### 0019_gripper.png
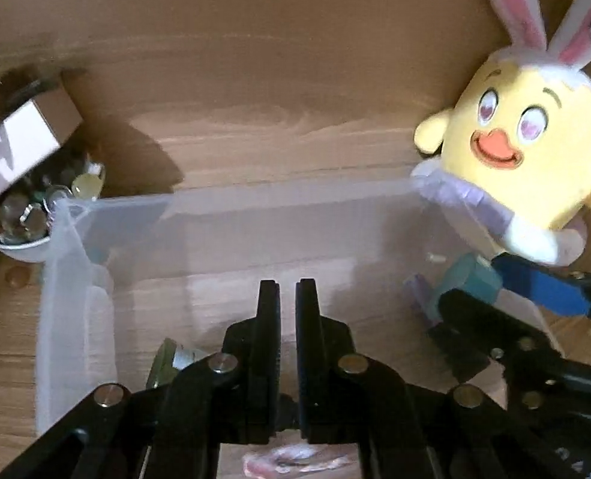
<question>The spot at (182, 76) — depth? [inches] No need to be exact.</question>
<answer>roughly 10 inches</answer>
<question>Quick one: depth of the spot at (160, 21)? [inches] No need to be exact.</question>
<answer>roughly 8 inches</answer>
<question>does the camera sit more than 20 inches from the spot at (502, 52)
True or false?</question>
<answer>false</answer>
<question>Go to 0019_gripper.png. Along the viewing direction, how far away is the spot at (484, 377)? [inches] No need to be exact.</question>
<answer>roughly 9 inches</answer>
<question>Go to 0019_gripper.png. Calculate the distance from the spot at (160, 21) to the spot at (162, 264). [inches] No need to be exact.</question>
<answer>roughly 7 inches</answer>
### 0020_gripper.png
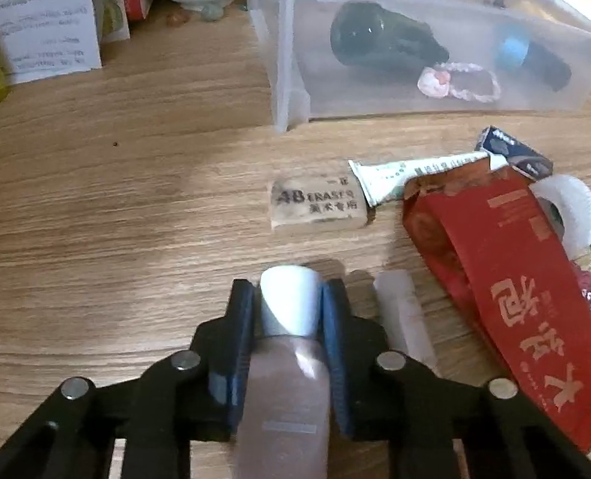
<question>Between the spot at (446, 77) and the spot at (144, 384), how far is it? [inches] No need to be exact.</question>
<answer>roughly 8 inches</answer>
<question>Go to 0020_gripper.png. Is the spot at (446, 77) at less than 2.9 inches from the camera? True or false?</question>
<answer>false</answer>
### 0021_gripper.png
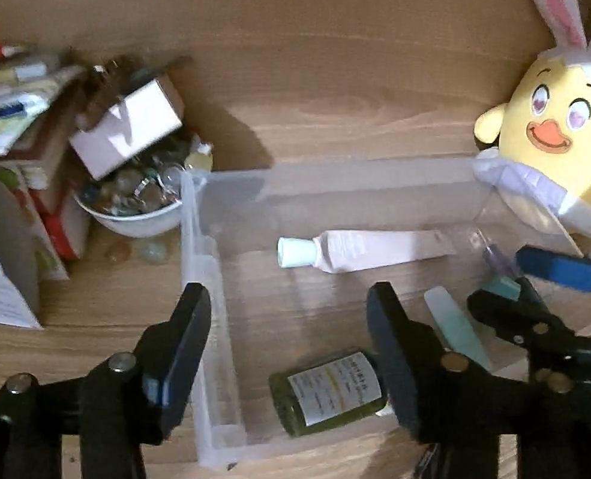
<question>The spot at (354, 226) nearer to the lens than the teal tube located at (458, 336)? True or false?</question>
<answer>false</answer>
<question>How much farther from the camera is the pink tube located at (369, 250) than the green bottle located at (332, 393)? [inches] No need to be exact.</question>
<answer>roughly 4 inches</answer>
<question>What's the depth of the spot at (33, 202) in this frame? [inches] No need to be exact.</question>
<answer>roughly 8 inches</answer>
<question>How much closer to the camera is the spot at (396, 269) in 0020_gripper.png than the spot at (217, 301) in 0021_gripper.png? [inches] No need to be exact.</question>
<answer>4 inches</answer>
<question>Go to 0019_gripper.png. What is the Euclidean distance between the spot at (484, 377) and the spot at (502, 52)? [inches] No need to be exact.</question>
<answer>roughly 10 inches</answer>
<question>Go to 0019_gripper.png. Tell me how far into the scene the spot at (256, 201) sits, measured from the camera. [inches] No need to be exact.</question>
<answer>roughly 8 inches</answer>
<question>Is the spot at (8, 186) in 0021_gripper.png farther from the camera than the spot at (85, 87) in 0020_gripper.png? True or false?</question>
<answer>false</answer>
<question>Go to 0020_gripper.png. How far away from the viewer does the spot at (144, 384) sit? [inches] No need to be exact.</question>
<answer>roughly 3 inches</answer>
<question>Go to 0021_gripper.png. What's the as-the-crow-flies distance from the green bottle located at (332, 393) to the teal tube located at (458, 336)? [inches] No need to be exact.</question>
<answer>roughly 4 inches</answer>
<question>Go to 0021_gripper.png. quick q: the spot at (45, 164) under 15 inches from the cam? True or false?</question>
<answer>true</answer>
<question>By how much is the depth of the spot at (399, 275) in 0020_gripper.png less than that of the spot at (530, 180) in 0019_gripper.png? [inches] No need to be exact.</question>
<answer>4 inches</answer>
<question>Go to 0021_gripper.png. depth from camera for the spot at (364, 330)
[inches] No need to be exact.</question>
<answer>roughly 10 inches</answer>
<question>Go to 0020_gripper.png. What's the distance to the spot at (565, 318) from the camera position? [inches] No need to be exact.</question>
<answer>roughly 5 inches</answer>
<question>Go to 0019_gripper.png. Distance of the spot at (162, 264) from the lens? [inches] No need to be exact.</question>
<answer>roughly 9 inches</answer>
